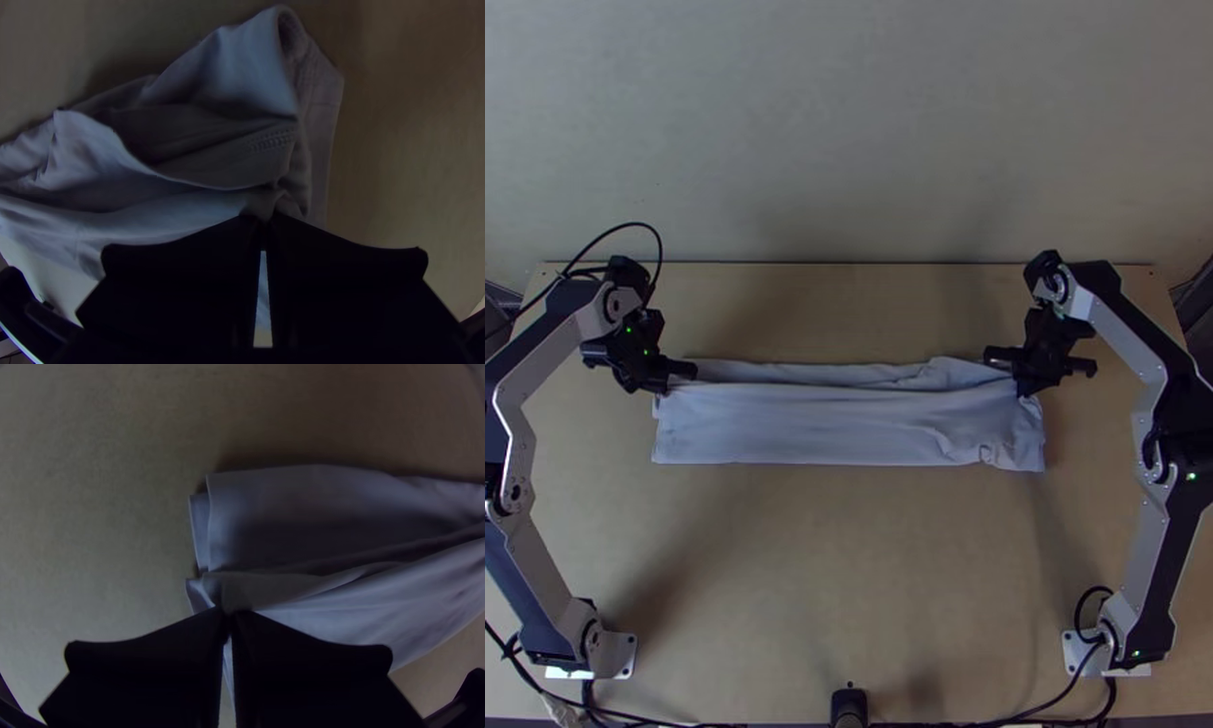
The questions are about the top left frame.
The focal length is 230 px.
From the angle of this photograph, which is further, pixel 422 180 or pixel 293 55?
pixel 422 180

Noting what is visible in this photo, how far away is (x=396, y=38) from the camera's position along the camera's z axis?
0.286 ft

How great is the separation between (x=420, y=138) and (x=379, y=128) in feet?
0.102

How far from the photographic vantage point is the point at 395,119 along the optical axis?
10.7 centimetres

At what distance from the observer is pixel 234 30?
8.2 centimetres

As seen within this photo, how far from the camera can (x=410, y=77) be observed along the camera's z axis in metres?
0.095

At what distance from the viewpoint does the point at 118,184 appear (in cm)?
12.1

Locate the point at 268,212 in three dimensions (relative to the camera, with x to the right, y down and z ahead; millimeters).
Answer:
(11, 13, 98)

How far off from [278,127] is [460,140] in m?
0.130

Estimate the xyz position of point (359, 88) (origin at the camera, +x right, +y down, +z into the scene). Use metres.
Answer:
(0.062, -0.049, 0.104)

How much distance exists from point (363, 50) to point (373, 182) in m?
0.078

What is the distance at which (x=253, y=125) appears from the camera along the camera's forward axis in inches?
3.95

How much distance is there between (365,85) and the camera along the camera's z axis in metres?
0.103

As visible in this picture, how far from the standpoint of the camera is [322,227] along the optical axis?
141 millimetres

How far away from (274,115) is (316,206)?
6.4cm

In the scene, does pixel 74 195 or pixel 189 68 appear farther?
pixel 74 195

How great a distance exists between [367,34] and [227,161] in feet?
0.325

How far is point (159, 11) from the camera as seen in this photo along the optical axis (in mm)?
100

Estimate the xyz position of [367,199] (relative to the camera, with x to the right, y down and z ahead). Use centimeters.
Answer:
(7.8, 1.3, 13.1)

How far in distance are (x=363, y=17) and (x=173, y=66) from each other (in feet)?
0.336
